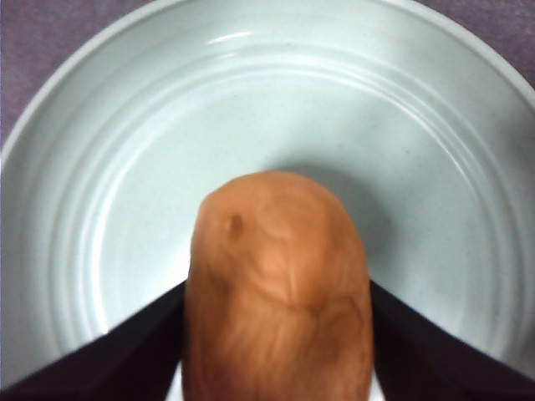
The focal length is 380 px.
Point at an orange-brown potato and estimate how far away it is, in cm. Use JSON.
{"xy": [279, 307], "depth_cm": 7.9}
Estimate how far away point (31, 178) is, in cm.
13.3
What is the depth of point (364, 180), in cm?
13.2
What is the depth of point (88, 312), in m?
0.14
